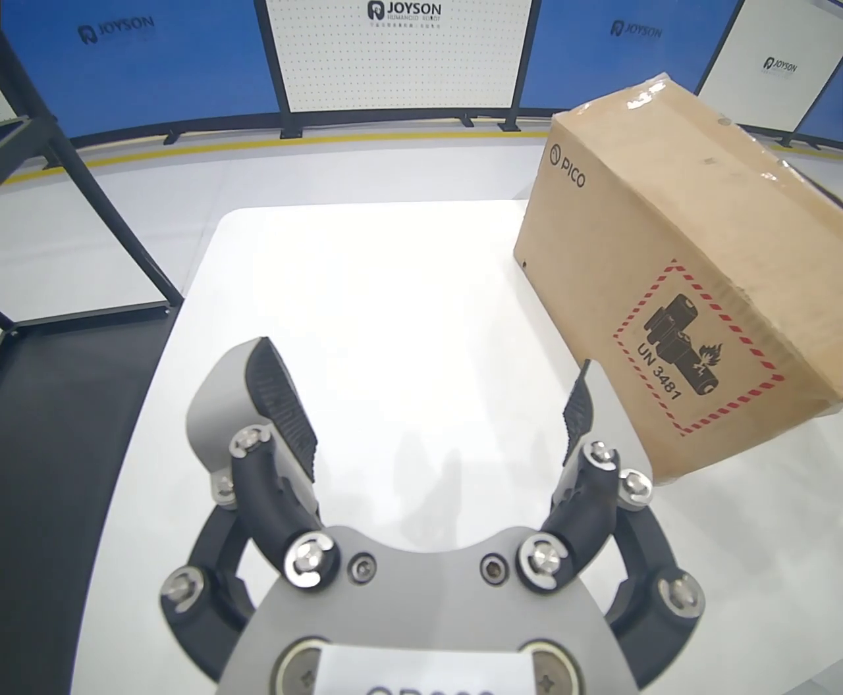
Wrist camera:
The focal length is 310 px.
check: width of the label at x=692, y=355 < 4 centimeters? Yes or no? no
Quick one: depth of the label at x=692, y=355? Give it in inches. Its depth is about 7.9 inches.
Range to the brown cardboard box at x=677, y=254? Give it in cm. The depth is 20.0 centimeters.
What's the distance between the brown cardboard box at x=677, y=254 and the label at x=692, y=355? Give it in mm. About 68 millimeters, straight-line.
